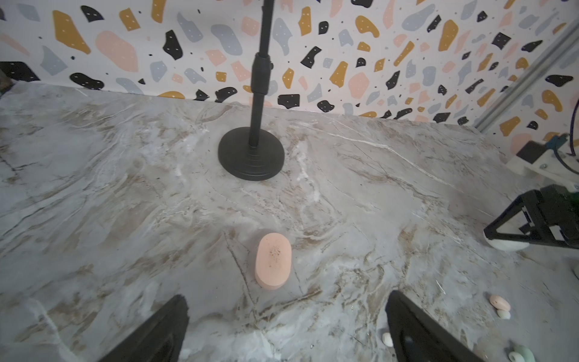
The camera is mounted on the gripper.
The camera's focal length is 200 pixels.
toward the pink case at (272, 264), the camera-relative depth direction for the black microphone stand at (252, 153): closer
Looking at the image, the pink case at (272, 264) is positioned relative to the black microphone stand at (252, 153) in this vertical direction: down.
